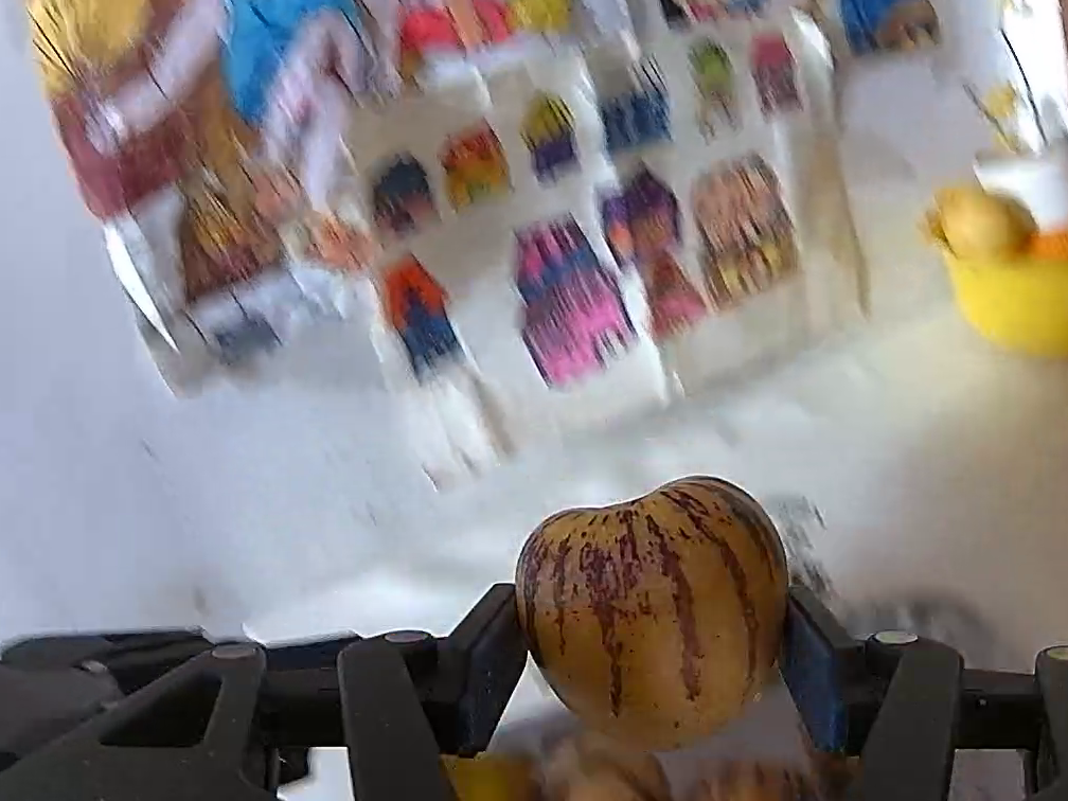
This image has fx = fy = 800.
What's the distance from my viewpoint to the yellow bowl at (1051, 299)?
50.0 cm
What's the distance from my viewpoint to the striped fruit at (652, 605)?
11.6 cm
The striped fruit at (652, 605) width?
4.3 cm
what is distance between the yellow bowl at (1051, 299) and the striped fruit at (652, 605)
48.7 cm
